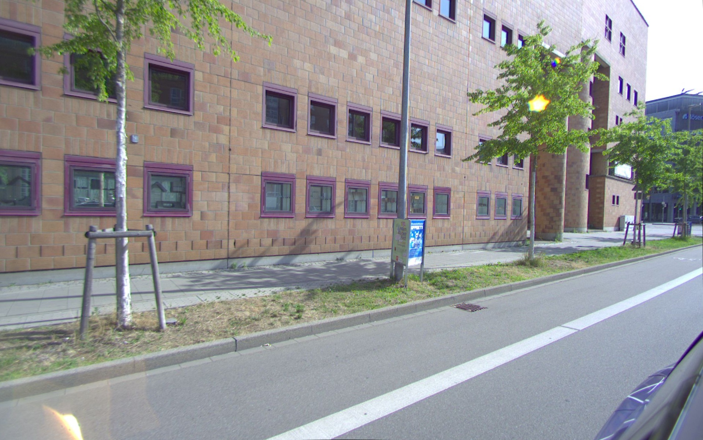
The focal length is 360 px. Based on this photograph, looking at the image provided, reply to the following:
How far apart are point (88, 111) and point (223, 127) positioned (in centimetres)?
238

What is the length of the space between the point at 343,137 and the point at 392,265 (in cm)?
382

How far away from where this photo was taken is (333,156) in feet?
31.3

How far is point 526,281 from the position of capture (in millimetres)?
8051

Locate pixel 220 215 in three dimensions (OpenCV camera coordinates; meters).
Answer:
(-2.74, -0.01, 7.87)

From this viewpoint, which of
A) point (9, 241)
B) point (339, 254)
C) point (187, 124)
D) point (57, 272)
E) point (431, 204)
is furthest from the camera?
point (431, 204)

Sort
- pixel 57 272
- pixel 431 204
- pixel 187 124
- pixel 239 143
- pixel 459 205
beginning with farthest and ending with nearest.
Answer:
1. pixel 459 205
2. pixel 431 204
3. pixel 239 143
4. pixel 187 124
5. pixel 57 272

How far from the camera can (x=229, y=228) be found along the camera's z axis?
8001mm

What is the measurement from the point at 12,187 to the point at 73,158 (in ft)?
3.23

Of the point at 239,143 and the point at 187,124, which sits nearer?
the point at 187,124

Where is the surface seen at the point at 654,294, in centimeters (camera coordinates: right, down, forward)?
(604, 149, 714)

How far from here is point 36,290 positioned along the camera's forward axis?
5.67m

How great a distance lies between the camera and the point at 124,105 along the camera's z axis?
14.1 feet

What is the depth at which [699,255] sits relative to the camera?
46.8ft

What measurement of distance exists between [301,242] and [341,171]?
2.13 meters

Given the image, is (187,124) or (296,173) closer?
(187,124)

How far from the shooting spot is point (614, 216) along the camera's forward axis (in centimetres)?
3081

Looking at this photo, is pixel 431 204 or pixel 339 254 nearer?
pixel 339 254

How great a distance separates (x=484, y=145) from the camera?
415 inches

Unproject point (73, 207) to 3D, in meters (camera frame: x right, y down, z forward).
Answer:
(-4.80, -0.13, 6.37)

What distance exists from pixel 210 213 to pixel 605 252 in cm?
1360

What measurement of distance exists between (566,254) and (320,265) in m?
8.97

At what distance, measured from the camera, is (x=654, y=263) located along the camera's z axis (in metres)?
11.9
